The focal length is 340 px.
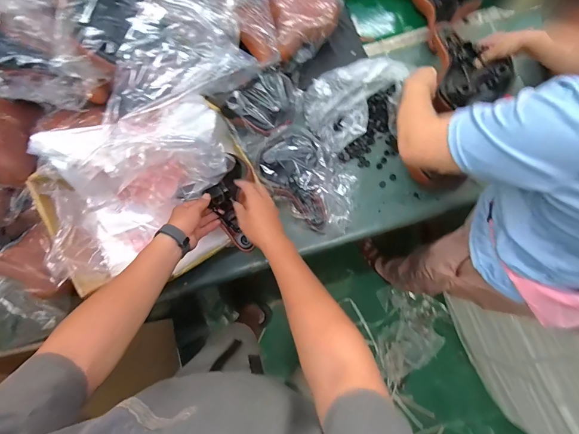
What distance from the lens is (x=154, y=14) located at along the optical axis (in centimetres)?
64.9

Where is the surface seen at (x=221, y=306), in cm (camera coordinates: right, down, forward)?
(-30.6, 40.6, 151.7)

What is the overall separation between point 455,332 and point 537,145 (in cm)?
120.5

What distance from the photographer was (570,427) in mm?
929

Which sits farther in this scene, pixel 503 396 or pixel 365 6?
pixel 503 396

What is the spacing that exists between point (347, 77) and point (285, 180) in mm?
338

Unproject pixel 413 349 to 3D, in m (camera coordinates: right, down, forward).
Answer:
(0.524, 0.562, 1.419)

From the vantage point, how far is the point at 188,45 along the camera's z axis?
678mm

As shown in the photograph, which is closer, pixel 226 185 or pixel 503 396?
pixel 226 185

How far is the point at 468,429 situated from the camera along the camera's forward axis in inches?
53.91

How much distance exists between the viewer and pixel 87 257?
0.69 m

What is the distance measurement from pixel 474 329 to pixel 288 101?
1113mm

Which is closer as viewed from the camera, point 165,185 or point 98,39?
point 98,39

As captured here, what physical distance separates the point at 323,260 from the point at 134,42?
106.2 cm

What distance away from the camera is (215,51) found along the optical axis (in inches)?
27.66

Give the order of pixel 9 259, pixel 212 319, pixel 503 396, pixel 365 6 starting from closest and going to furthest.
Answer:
1. pixel 9 259
2. pixel 365 6
3. pixel 503 396
4. pixel 212 319

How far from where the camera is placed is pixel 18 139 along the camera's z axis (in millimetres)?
691

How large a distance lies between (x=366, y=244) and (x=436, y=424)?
76.7cm

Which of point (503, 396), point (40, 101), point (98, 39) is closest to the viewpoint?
point (98, 39)

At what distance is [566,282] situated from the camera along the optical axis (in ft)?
1.94

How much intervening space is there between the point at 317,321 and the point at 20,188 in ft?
2.37

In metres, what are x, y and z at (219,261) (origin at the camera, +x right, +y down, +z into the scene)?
(-0.178, 0.113, 0.850)

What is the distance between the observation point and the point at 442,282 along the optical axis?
2.690ft
